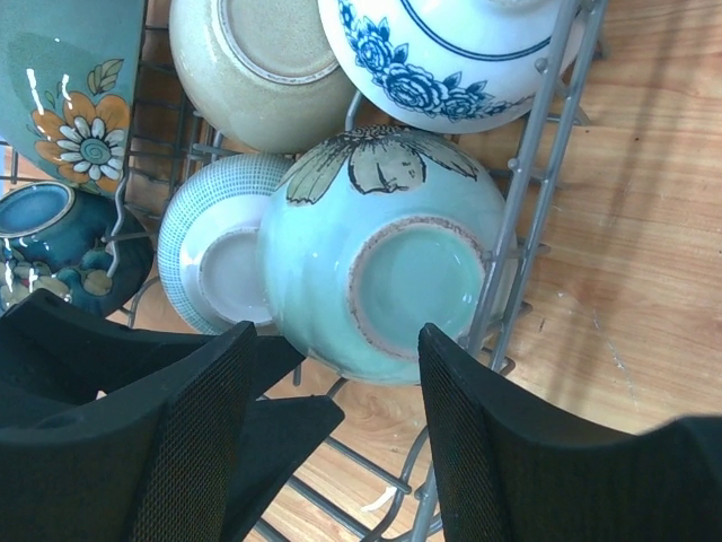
Q1. How far should the end effector advance along its axis to be level with the pale green flower bowl near 381,220? (in centimeters) Tell me briefly.
A1. 4.3 centimeters along the approach axis.

Q2. how far from the blue-floral white bowl near 438,57 are the gripper tips right now
(in centimeters) Tell me briefly.
A2. Looks like 10.0 centimeters.

Q3. How far are the tips of the gripper jaws from the beige bowl near 269,87? (in centimeters) Answer in a sentence.
A3. It measures 11.7 centimeters.

Q4. Is the pale green flower bowl near 381,220 left or right of the gripper, and by how much? (in centimeters) Reply in plain English.
A4. For the pale green flower bowl near 381,220: 1.5 centimeters to the right.

